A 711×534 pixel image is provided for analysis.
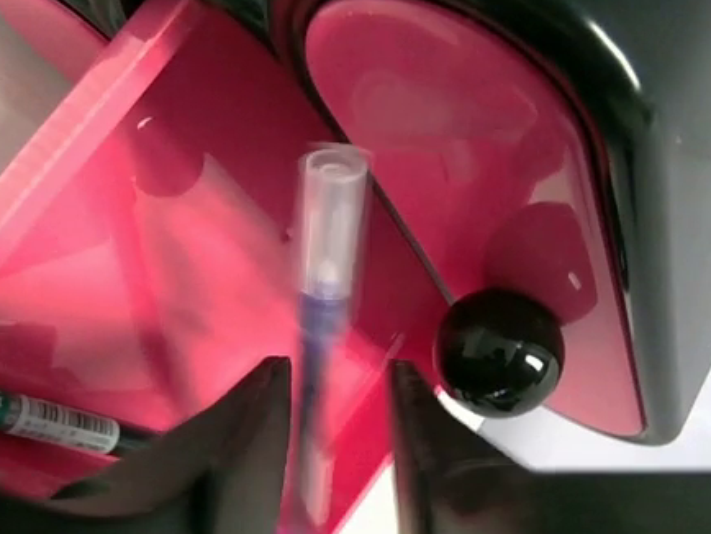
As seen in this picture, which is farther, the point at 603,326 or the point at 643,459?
the point at 643,459

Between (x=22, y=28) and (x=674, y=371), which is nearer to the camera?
(x=674, y=371)

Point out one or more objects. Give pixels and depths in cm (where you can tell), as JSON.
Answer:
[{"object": "top drawer", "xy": [452, 131], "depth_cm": 10.5}, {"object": "clear cap", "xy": [325, 279]}]

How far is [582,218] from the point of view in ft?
0.35

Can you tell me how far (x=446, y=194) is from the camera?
12.5cm

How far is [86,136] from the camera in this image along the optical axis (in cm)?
11.7

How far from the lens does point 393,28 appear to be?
9.1 cm

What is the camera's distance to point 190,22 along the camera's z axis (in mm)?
120

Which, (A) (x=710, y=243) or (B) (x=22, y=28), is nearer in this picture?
(A) (x=710, y=243)

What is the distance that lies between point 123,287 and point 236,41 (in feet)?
0.24

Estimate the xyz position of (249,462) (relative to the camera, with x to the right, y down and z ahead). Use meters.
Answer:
(-0.019, 0.035, 0.113)

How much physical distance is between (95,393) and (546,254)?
0.12 m

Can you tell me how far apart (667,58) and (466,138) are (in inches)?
1.23

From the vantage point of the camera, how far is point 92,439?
0.17 metres

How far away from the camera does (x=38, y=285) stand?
15.0 centimetres

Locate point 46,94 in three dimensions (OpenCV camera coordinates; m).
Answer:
(-0.097, -0.054, 0.205)

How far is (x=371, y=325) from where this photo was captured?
243mm
